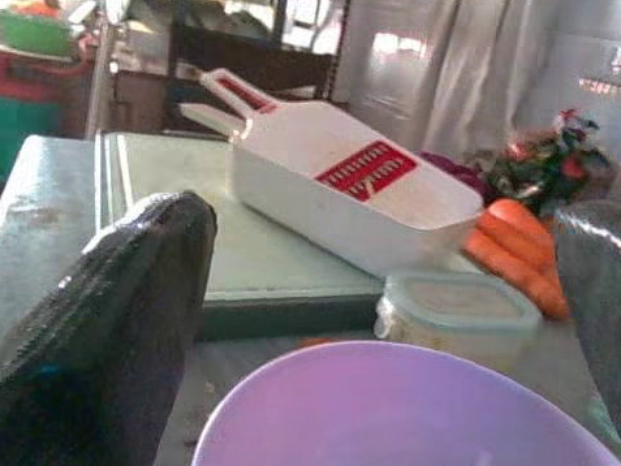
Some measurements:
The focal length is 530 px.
I want to know how far the point at (322, 223) is from the bowl at (417, 439). -> ~0.20 m
If I'm looking through this camera, how far away is the point at (345, 285)? -> ~0.35 m
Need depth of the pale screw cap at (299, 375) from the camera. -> No pale screw cap visible
Give me the depth of the point at (500, 379). -> ~0.21 m
